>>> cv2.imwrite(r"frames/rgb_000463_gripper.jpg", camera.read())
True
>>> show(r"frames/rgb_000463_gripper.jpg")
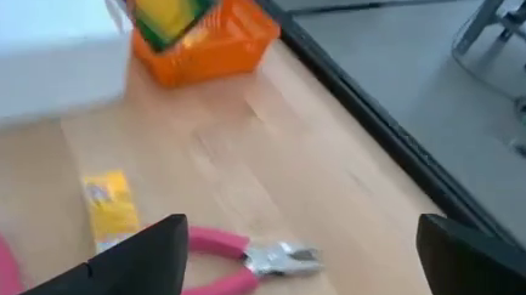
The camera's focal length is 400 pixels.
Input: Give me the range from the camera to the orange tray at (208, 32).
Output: Roughly 50.7 cm.
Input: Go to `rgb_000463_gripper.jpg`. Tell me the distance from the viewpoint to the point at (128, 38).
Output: About 35.2 cm from the camera.
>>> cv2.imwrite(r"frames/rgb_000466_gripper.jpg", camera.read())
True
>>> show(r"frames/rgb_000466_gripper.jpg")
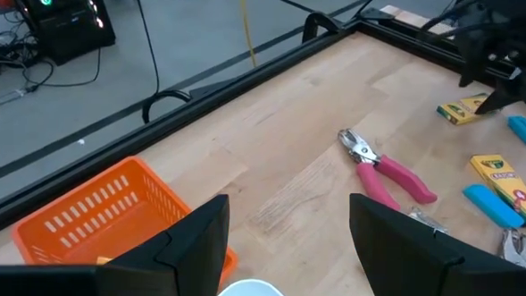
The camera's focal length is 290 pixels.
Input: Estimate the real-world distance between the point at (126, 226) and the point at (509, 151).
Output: 48.2 cm or so.
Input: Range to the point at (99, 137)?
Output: I'd estimate 154.5 cm.
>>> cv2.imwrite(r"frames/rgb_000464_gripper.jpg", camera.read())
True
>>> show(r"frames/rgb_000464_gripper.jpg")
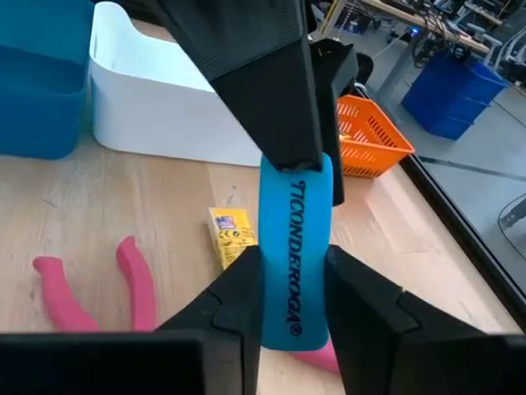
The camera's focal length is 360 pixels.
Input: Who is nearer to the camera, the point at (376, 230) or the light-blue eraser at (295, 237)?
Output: The light-blue eraser at (295, 237), by the look of it.
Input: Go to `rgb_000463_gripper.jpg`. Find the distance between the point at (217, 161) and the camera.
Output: Roughly 37.6 cm.
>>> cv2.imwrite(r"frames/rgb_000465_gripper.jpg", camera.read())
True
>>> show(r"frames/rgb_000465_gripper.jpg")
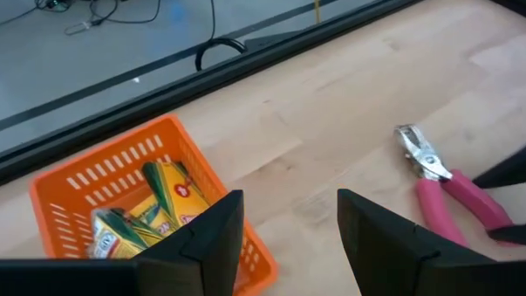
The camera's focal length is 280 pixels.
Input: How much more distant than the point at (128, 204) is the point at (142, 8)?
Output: The point at (142, 8) sits 168.9 cm further back.
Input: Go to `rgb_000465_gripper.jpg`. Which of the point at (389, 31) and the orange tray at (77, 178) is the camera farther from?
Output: The point at (389, 31) is the farther one.
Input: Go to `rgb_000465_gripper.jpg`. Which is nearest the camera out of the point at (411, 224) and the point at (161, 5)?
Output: Should be the point at (411, 224).
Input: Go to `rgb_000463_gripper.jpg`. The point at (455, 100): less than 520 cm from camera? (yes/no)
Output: yes
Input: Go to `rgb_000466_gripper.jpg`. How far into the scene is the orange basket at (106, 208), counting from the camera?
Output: About 27.8 cm from the camera.
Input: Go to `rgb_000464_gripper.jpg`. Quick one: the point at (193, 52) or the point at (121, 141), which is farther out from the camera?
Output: That would be the point at (121, 141).
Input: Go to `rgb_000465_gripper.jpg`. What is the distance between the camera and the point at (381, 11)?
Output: The point at (381, 11) sits about 40.5 cm away.
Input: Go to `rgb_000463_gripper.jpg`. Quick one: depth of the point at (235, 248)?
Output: That's 30.2 cm.
